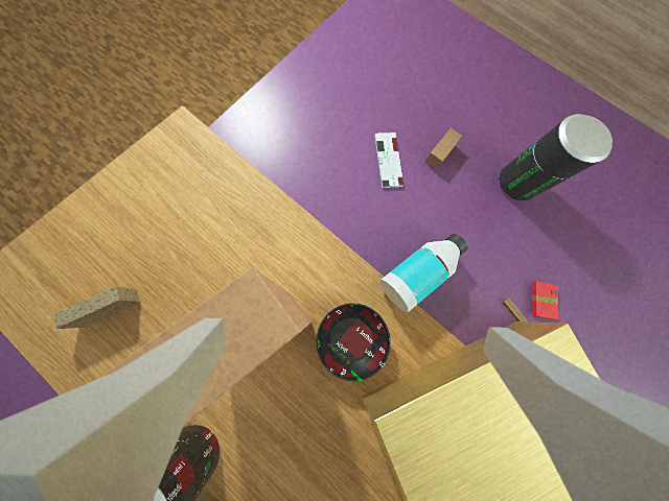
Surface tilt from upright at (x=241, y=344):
90 degrees
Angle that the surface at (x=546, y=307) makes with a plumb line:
90 degrees
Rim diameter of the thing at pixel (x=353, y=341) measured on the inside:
9.1 cm
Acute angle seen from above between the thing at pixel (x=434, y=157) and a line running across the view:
52 degrees
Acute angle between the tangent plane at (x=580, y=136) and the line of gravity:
90 degrees
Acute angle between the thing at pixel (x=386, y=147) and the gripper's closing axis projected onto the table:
83 degrees
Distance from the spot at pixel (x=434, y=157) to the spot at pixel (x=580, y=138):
16.9 cm
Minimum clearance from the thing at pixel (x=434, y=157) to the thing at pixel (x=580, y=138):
8.4 cm
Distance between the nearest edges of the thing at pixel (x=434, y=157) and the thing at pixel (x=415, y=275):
11.7 cm
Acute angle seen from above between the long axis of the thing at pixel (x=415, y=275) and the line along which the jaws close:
40 degrees
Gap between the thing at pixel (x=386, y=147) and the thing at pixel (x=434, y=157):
4.3 cm
